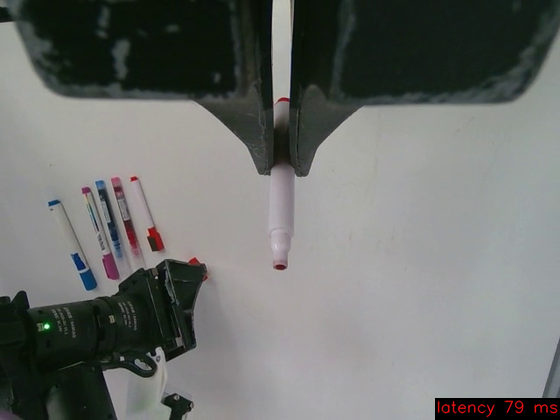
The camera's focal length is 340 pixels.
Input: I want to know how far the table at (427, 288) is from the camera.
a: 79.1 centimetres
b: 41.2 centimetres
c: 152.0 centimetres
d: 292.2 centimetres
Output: b
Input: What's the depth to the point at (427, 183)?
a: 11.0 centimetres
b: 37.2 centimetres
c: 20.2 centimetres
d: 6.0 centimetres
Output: b
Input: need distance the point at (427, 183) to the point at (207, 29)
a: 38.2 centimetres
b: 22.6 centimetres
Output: a
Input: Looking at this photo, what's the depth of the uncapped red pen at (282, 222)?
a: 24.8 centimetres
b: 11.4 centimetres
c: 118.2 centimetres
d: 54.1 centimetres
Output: b
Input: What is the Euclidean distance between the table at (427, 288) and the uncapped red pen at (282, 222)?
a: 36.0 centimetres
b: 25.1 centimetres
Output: a
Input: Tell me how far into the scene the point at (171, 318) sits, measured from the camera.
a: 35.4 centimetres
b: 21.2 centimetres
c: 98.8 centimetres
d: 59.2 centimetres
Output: a
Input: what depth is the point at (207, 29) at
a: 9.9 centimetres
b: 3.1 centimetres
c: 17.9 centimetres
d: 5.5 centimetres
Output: b
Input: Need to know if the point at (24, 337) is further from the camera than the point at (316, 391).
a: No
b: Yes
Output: a
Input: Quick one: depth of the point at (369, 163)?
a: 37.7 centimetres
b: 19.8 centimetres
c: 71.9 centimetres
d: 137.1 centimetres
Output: a
